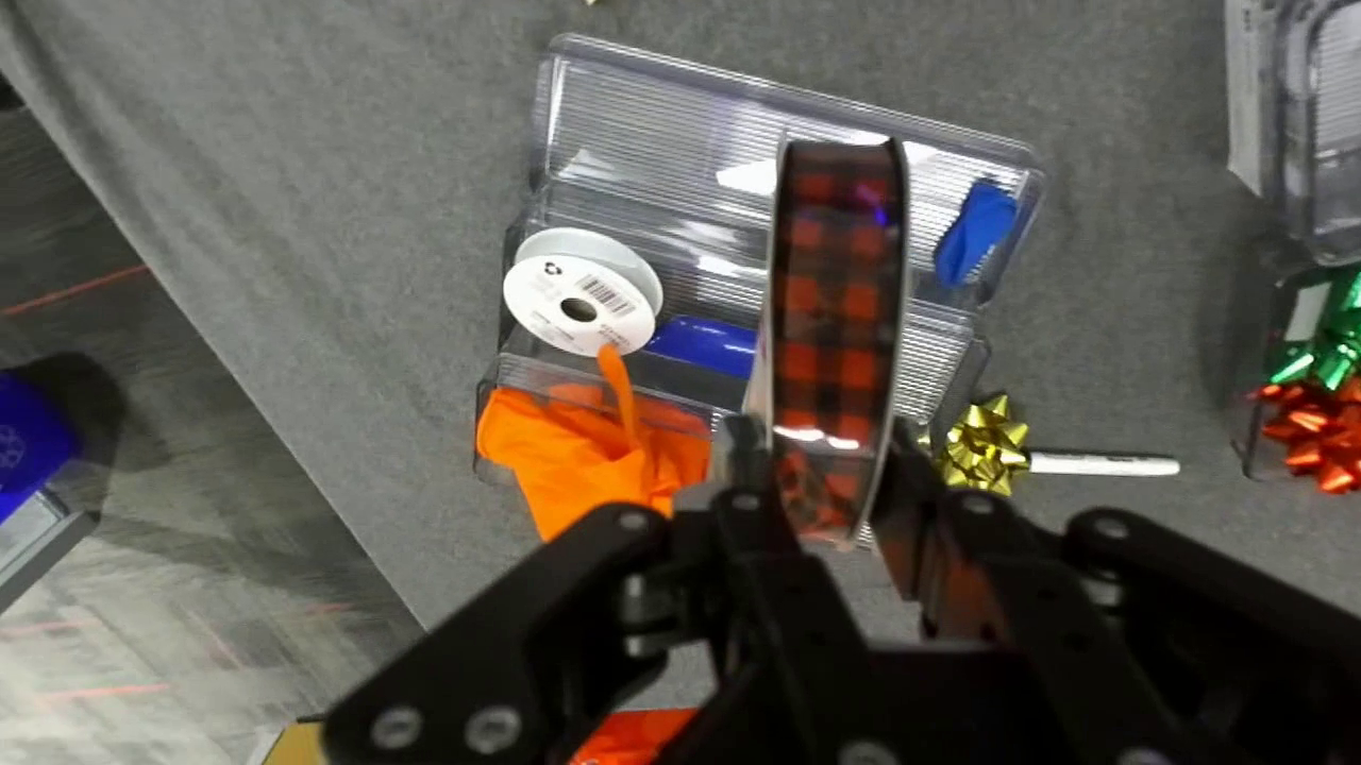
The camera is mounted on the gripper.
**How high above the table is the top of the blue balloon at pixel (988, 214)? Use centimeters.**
2.0

